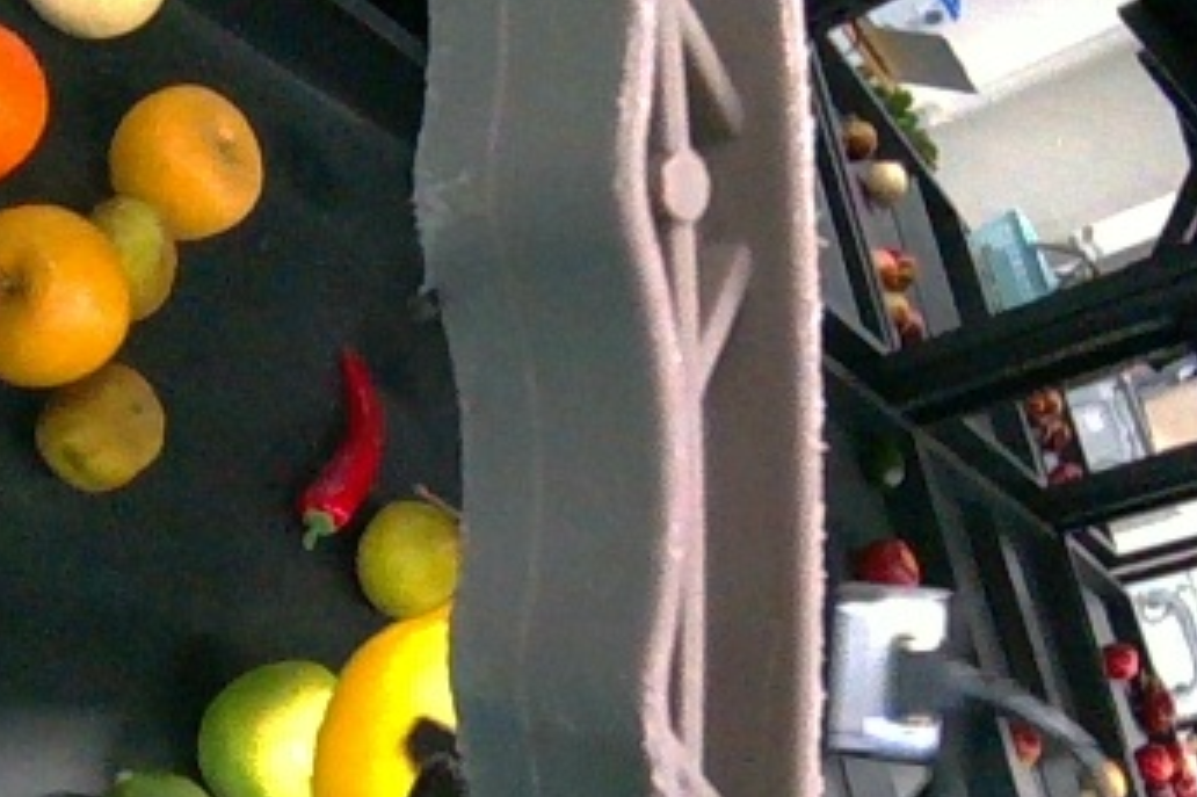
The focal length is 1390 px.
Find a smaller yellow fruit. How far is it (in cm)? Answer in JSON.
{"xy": [102, 426], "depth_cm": 64.1}
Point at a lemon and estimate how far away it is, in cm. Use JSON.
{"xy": [259, 725], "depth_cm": 65.0}
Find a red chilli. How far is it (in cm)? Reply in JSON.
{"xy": [335, 495], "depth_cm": 79.8}
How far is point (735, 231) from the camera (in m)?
0.065
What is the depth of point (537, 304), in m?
0.062
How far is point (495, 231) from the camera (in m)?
0.063
